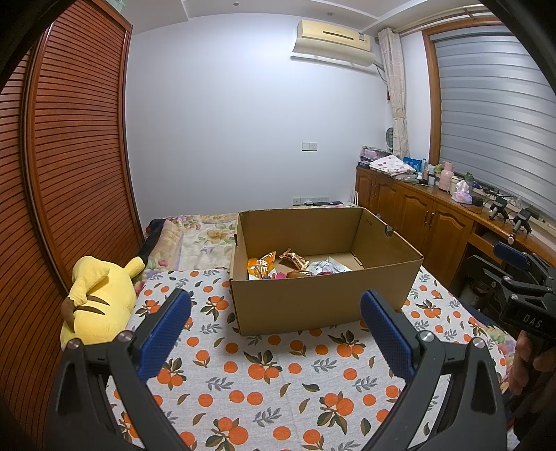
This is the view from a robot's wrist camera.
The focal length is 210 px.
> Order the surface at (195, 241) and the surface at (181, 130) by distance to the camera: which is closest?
The surface at (195, 241) is the nearer one.
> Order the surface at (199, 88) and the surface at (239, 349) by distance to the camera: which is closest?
The surface at (239, 349) is the nearer one.
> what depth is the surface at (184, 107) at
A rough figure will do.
1.6 m from the camera.
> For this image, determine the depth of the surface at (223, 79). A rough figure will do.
It's 1.6 m away.
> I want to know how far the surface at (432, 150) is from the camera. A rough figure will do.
Somewhere near 1.5 m.
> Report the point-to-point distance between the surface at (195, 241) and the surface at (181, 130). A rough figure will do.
Just about 1.3 m.
